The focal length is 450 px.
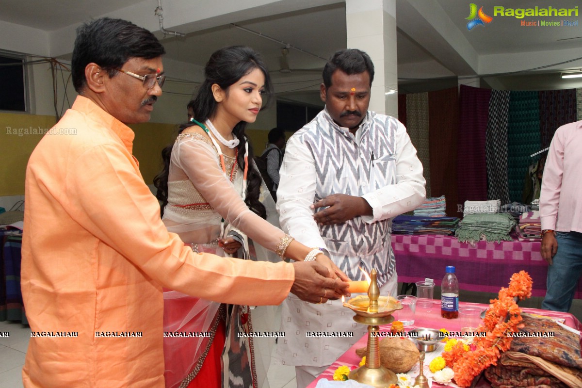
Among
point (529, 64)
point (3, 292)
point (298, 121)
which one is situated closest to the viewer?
point (3, 292)

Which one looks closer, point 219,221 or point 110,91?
point 110,91

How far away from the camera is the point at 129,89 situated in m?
1.20

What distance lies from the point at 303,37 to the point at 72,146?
669 cm

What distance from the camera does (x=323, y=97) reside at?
209cm

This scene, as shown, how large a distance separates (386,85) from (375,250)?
2500 mm

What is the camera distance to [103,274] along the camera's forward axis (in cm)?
111

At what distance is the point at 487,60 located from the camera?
7910 millimetres

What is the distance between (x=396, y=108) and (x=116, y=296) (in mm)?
3678

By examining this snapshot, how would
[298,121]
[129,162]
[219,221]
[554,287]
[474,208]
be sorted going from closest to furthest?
[129,162], [219,221], [554,287], [474,208], [298,121]

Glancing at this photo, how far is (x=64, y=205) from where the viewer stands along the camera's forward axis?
105 cm

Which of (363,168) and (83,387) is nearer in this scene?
(83,387)

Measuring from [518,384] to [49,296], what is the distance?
46.2 inches

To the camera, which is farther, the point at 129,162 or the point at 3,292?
the point at 3,292

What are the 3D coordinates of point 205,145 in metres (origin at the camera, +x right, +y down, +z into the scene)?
(-0.32, -0.18, 1.69)

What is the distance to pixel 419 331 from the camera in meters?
1.54

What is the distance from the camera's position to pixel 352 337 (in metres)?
1.87

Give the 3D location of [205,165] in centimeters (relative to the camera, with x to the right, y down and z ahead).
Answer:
(-31, -10, 164)

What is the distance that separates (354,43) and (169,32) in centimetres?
258

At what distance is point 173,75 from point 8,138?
328 centimetres

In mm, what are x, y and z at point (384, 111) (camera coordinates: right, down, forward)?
(827, -733, 4020)

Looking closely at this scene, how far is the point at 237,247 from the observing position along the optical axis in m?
1.80

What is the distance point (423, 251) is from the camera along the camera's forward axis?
371cm
